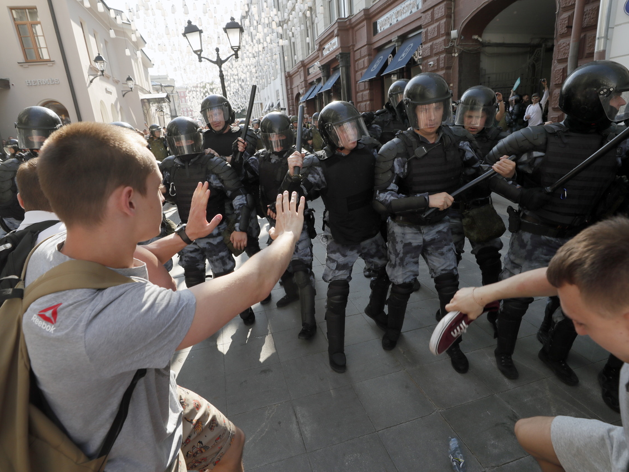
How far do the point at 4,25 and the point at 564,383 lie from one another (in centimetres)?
2154

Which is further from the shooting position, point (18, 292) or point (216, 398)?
point (216, 398)

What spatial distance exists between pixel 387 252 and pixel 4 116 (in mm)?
19306

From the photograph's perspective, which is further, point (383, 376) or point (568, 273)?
point (383, 376)

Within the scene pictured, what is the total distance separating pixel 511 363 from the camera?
273cm

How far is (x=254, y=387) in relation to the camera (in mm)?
2828

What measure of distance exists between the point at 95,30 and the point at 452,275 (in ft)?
79.4

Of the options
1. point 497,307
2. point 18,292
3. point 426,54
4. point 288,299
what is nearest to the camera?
point 18,292

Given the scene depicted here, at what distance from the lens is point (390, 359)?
9.88ft

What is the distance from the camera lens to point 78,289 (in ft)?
2.99

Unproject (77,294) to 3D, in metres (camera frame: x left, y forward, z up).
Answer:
(0.59, 0.90, -0.15)

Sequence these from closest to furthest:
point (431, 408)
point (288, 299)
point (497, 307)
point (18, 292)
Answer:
1. point (18, 292)
2. point (497, 307)
3. point (431, 408)
4. point (288, 299)

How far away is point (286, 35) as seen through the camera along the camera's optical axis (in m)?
26.2

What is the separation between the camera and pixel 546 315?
3106 millimetres

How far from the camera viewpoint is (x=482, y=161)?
3.18 metres

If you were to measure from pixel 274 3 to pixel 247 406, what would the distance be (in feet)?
93.9

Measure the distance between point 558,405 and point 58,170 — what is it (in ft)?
9.87

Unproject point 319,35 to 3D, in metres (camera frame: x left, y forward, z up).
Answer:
(-0.25, 18.33, 10.12)

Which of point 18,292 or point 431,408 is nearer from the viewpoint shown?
point 18,292

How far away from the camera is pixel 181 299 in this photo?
1024 mm

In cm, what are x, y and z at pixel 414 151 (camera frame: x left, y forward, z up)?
(-79, 286, 66)

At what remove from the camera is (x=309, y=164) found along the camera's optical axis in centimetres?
311

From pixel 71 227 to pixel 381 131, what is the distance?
17.4 feet
